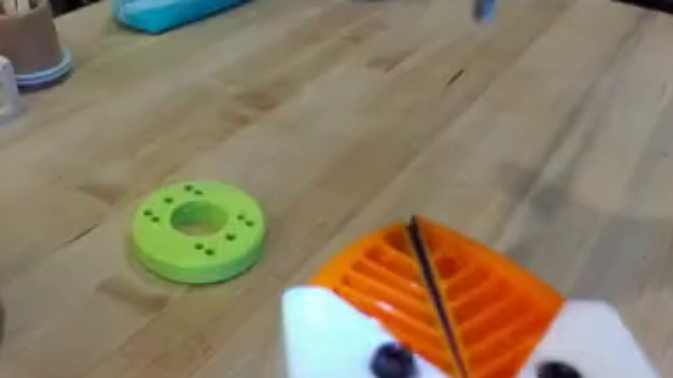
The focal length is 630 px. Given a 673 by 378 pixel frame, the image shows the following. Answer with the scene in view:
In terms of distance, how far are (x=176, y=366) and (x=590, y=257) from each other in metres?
0.289

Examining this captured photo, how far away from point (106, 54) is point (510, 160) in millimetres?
404

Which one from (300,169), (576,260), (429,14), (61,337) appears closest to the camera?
(61,337)

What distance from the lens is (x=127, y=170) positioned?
47.6 cm

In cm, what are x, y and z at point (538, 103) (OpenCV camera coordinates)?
(18.7, -8.0, 63.0)

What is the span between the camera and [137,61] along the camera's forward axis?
0.626 metres

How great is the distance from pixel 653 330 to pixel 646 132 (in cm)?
25.2

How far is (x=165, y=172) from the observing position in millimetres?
479

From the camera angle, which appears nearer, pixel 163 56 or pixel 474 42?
pixel 163 56

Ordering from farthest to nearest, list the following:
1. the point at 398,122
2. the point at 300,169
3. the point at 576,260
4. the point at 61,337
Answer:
the point at 398,122
the point at 300,169
the point at 576,260
the point at 61,337

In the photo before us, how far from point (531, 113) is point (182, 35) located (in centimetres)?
36.7

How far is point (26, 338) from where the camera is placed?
1.108ft

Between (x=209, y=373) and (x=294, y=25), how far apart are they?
1.607 ft

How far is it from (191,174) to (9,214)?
5.36 inches

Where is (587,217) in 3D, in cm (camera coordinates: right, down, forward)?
(18.1, 2.2, 49.1)

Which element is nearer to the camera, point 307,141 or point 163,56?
point 307,141

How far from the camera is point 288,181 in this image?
488 mm

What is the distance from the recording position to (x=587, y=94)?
65.6 centimetres

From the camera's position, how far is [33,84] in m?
0.553

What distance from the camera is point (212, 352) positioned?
0.347m

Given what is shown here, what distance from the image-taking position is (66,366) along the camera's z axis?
32.7cm

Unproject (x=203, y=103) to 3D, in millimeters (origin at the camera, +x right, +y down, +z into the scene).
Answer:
(-122, -79, 571)
